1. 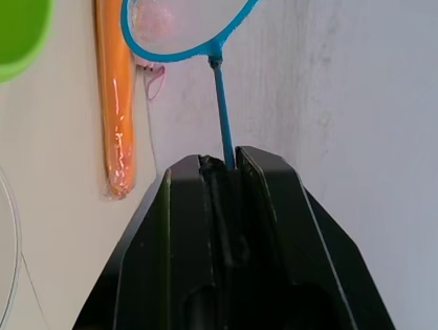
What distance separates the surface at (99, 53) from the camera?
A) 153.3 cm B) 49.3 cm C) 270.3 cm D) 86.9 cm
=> B
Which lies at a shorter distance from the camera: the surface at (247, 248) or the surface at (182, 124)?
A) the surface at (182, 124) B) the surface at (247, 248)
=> B
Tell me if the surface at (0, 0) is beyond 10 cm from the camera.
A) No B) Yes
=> B
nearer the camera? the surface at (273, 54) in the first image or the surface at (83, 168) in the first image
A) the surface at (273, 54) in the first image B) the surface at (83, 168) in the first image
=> B
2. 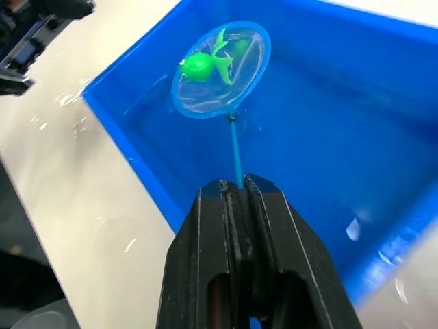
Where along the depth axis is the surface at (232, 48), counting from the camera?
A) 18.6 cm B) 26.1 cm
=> A
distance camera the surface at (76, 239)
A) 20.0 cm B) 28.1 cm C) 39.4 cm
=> B
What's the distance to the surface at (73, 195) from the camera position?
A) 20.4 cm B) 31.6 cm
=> B
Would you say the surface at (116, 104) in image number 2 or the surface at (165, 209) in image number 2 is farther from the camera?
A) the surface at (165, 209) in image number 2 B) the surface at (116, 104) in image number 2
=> B
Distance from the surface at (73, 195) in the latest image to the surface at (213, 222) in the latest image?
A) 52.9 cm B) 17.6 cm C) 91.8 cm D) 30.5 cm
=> D
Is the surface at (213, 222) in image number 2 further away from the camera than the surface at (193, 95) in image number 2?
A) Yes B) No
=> B
